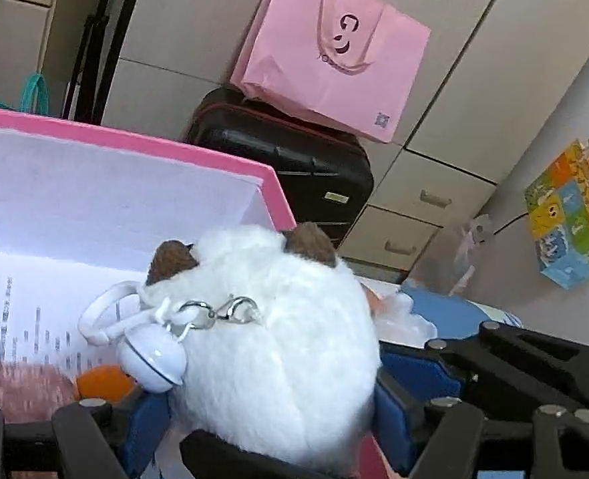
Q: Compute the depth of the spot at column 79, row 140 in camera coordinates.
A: 10.0 in
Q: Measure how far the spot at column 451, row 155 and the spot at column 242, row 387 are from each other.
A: 47.0 in
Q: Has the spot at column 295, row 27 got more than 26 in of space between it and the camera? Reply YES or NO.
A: YES
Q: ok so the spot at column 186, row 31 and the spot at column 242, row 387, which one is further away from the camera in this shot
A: The spot at column 186, row 31
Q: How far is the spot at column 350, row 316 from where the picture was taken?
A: 5.3 in
